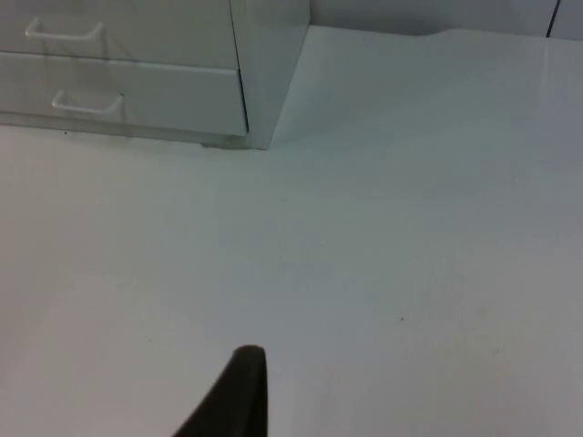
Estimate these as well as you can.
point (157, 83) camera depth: 54 cm
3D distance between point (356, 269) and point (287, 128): 20 cm
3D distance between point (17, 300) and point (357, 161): 34 cm
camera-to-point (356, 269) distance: 48 cm
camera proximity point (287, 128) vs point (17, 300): point (17, 300)
